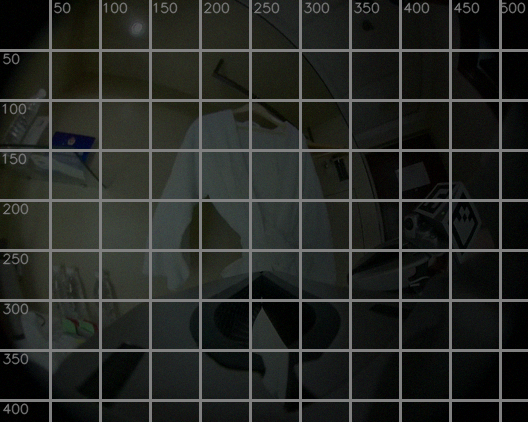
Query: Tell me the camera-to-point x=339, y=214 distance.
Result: 72.2 centimetres
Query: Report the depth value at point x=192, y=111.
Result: 52.8 centimetres
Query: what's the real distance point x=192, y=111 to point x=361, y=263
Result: 89.5 centimetres
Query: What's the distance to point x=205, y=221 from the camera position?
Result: 50.5 centimetres
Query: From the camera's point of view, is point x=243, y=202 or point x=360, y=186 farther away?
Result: point x=360, y=186
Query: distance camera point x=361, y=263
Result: 13.9 centimetres
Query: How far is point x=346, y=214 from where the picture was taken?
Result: 68.8 centimetres
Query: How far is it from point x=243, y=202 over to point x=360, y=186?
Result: 72.5 centimetres
